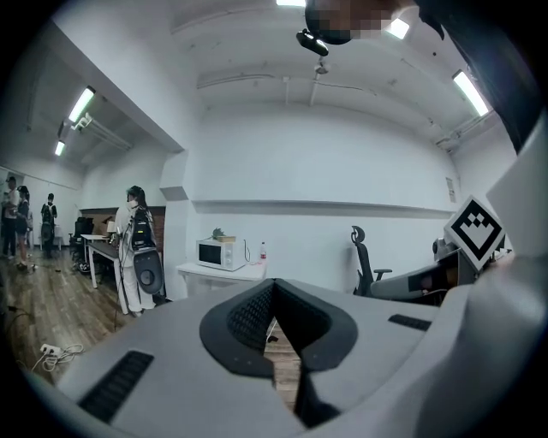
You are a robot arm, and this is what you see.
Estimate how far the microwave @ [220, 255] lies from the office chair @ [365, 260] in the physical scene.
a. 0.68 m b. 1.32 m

b.

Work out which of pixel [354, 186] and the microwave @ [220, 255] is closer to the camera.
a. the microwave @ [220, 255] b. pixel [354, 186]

a.

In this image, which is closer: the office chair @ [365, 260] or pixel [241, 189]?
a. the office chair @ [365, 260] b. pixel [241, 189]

a.

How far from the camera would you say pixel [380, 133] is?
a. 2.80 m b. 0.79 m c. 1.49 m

c.

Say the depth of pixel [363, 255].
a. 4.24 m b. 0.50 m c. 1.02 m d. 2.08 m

c.

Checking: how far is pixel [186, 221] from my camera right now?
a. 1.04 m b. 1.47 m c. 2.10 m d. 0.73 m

b.

